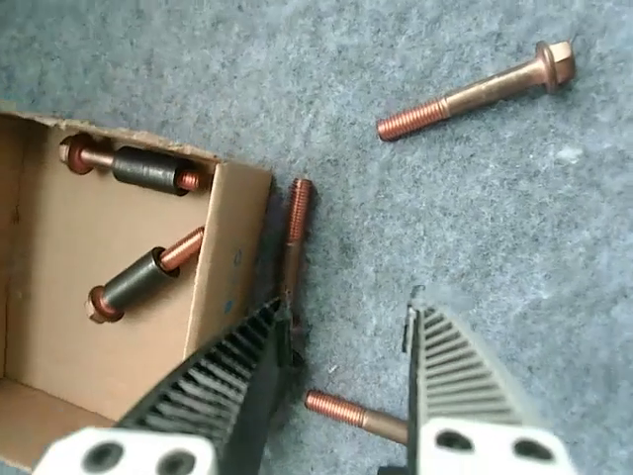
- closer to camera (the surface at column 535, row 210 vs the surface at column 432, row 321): the surface at column 432, row 321
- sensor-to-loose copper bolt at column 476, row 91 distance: 17.3cm
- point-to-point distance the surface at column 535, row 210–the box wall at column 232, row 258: 12.4cm
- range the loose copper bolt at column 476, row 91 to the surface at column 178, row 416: 15.4cm
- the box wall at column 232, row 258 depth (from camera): 18.4cm
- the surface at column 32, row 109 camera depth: 24.3cm
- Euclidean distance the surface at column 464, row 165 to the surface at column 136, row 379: 19.6cm
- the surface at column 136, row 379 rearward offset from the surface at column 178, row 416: 15.4cm
